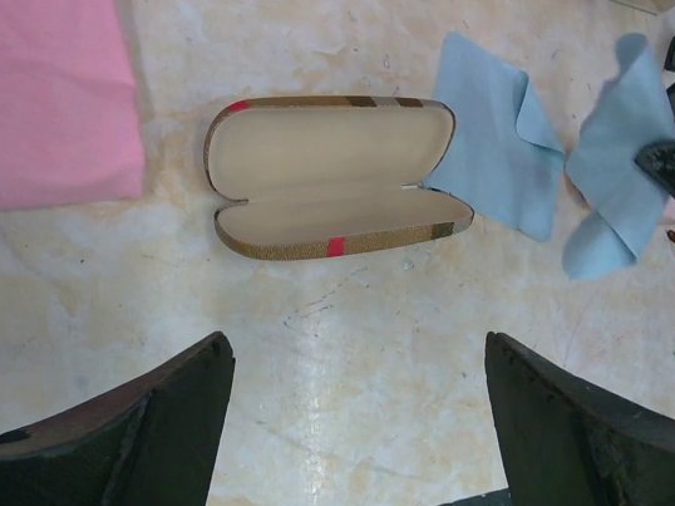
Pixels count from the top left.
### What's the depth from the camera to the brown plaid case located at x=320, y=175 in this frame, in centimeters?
About 30.3 centimeters from the camera.

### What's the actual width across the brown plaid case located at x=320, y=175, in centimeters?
I'd estimate 8.5 centimeters.

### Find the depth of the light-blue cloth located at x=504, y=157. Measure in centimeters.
The depth is 39.3 centimeters.

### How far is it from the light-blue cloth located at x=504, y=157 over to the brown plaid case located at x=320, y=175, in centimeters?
It's about 17.1 centimeters.

